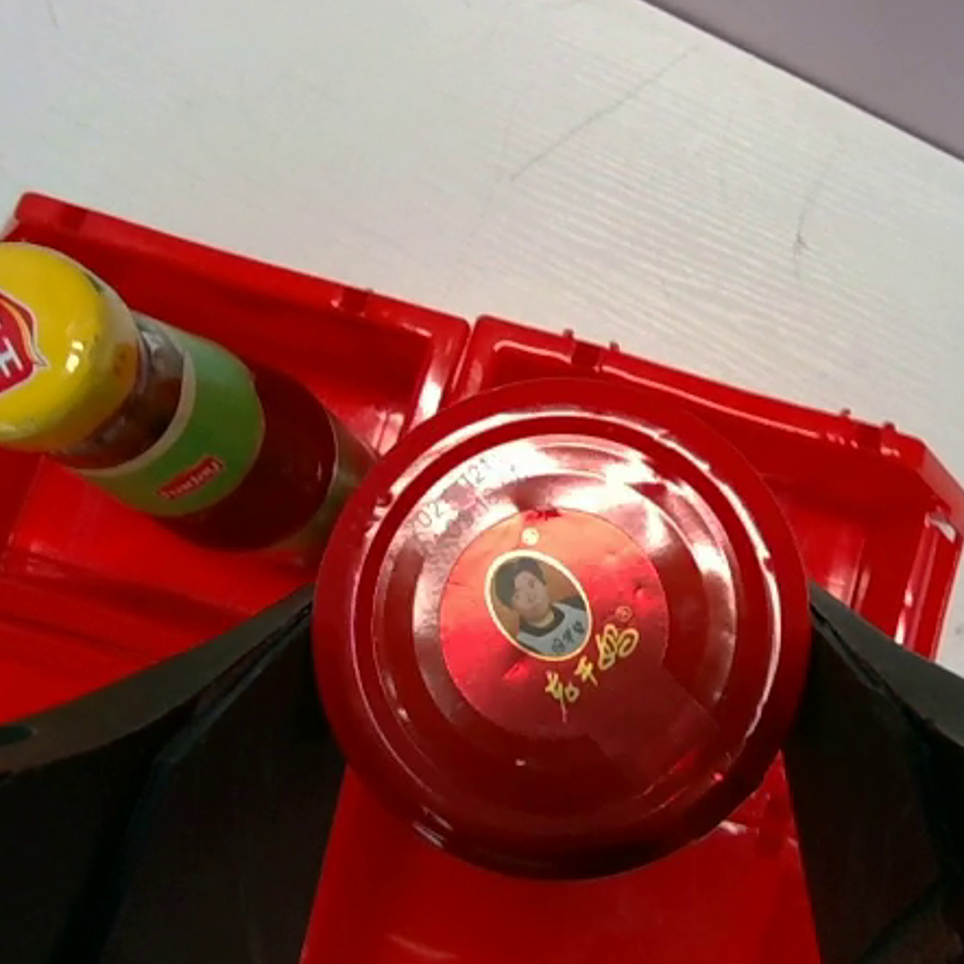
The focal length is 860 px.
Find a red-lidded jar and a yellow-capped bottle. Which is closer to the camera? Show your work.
Red-lidded jar: pixel (565, 620), depth ≈ 10.9 cm
Yellow-capped bottle: pixel (31, 358), depth ≈ 13.2 cm
Depths: 10.9 < 13.2
Closer: red-lidded jar
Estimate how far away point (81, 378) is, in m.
0.134
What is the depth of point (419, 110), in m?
0.347
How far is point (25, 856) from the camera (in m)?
0.061
